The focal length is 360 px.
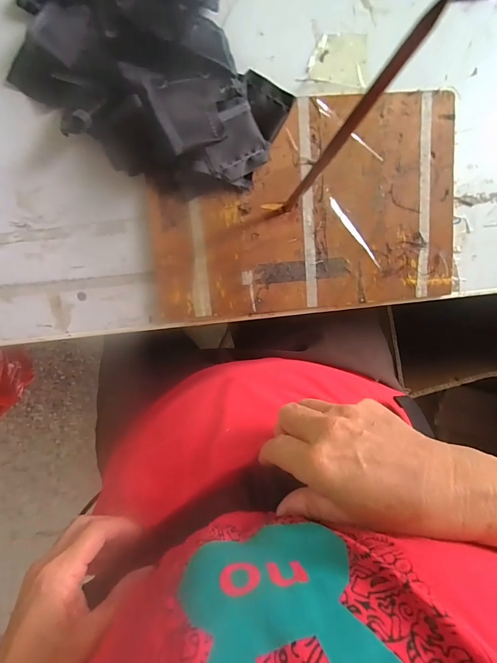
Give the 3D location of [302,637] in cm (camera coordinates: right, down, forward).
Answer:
(2.2, 12.3, 14.6)

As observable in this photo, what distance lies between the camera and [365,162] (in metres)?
0.318

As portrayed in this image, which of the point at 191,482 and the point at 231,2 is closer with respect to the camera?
the point at 191,482

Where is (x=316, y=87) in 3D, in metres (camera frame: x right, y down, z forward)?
(0.058, -0.209, 0.312)

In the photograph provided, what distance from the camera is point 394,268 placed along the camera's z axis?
333 mm

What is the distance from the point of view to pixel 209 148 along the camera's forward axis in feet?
0.919

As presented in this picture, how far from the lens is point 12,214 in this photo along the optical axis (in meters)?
0.310

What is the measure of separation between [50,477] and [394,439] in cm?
126.2

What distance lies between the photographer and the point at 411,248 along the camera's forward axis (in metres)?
0.332

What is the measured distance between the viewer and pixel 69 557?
23.7cm

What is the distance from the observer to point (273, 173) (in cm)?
31.2

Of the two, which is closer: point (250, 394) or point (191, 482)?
point (191, 482)

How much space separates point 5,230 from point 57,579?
0.889 ft

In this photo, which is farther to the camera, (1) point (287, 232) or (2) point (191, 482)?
(1) point (287, 232)

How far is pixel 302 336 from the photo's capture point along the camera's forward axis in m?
0.408

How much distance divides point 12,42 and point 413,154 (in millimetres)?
344

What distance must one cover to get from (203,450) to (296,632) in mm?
148

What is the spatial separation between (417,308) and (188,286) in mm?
594

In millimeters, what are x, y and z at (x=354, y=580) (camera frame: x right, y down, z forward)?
(48, 113, 165)

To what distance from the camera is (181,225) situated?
31.3 centimetres

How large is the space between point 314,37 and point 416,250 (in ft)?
0.668
